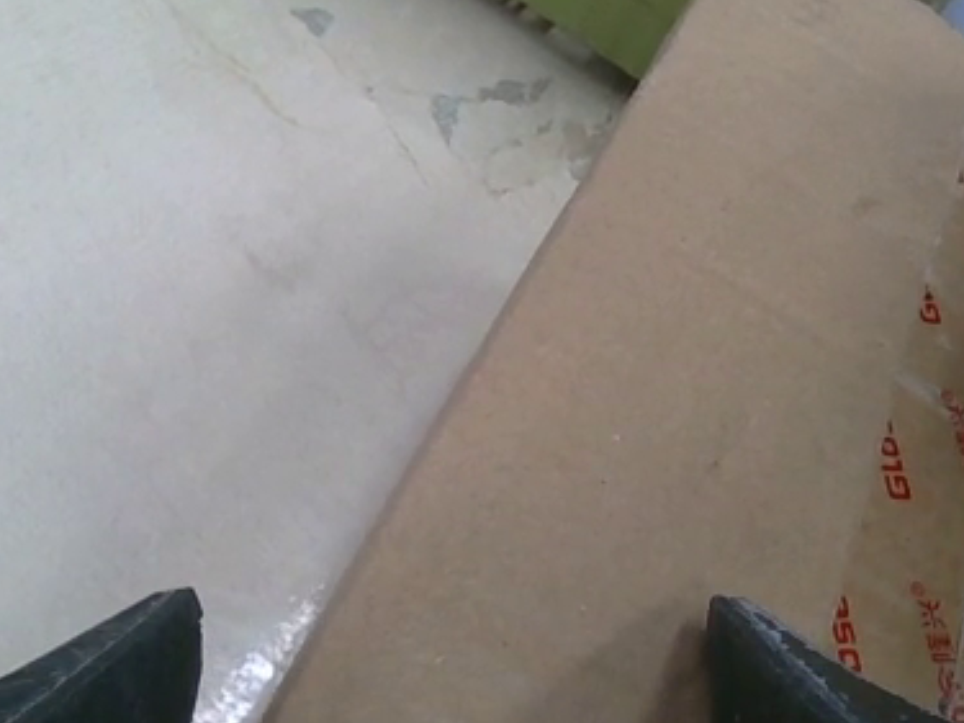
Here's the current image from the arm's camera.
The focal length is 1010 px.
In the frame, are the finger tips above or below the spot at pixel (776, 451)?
below
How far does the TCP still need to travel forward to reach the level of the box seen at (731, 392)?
4.5 centimetres
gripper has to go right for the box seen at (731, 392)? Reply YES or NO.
YES
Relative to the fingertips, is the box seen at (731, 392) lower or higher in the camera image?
higher
